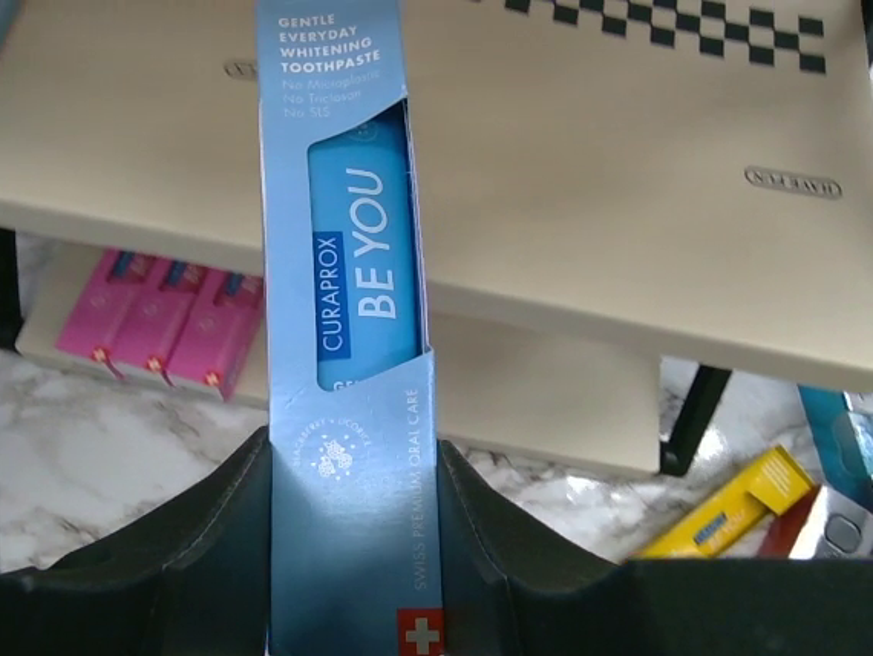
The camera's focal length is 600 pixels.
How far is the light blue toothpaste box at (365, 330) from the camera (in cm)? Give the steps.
Physical size ~ 3.5 cm
Edges: (269, 333), (427, 329)
Apparent size = sqrt((427 - 269)**2 + (333 - 329)**2) = 158 px
Depth = focal length * physical size / apparent size = 600 * 3.5 / 158 = 13.3 cm
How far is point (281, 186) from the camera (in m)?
0.141
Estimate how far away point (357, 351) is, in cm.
13.4
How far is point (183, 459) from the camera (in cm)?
43.5
